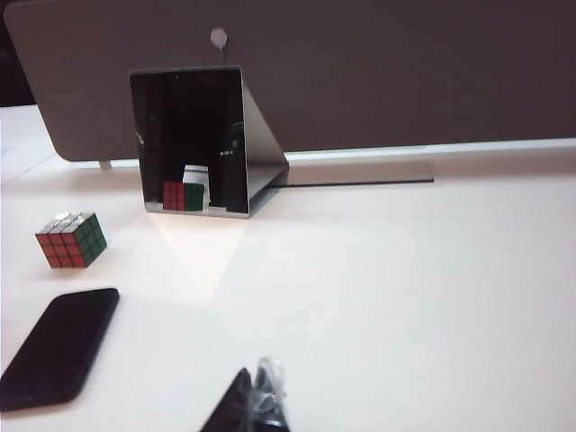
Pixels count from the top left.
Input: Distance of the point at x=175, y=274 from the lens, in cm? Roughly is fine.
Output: around 53 cm
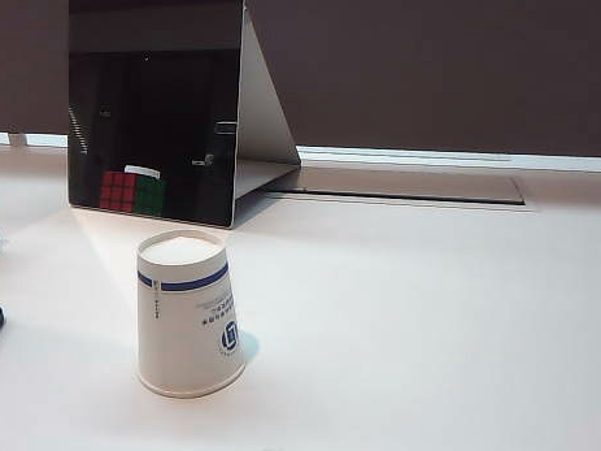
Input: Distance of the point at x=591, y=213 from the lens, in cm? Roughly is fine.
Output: around 63 cm
